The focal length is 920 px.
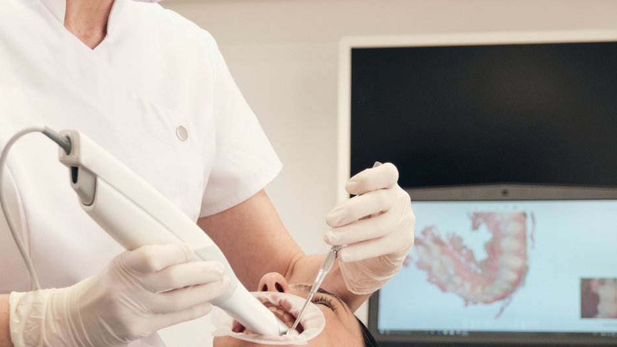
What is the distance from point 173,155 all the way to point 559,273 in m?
1.14

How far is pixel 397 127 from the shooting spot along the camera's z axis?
2.34 meters

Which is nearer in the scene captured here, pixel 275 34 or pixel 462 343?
pixel 462 343

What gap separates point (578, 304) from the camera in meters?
2.08

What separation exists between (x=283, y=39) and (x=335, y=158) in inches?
14.2

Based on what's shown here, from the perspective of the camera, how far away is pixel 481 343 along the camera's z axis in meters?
2.08

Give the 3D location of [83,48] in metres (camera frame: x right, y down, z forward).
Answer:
(-0.31, -0.17, 1.24)

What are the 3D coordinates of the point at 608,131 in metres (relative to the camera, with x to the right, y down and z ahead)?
(0.72, -0.10, 2.24)

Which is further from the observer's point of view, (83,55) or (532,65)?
(532,65)

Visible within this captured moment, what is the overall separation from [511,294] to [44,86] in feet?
4.18

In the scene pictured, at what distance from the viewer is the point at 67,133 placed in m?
0.85

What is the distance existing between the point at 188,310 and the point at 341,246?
285 millimetres

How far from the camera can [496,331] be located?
82.3 inches

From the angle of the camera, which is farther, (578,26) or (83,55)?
(578,26)

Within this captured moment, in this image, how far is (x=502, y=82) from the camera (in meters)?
2.30

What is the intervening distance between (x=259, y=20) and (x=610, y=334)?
3.96 feet

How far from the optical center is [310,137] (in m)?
2.48

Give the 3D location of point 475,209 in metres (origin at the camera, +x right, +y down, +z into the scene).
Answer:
(0.39, 0.08, 2.17)

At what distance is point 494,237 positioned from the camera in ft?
7.04

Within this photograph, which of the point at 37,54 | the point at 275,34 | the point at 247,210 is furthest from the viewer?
the point at 275,34

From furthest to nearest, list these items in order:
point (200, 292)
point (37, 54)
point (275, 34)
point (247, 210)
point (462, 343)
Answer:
point (275, 34), point (462, 343), point (247, 210), point (37, 54), point (200, 292)

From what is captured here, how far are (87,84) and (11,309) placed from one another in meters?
0.37

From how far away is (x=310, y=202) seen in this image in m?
2.47
